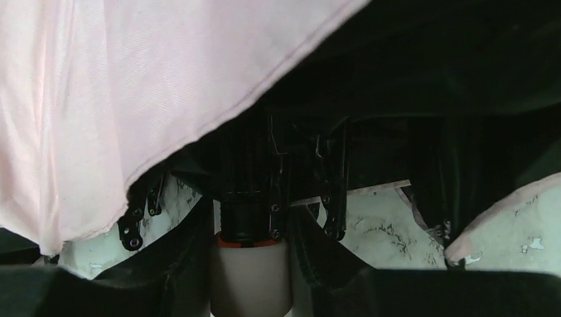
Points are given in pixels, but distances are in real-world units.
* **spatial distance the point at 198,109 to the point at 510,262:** 14.0 centimetres
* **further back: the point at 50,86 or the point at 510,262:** the point at 510,262
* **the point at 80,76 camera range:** 9.6 centimetres
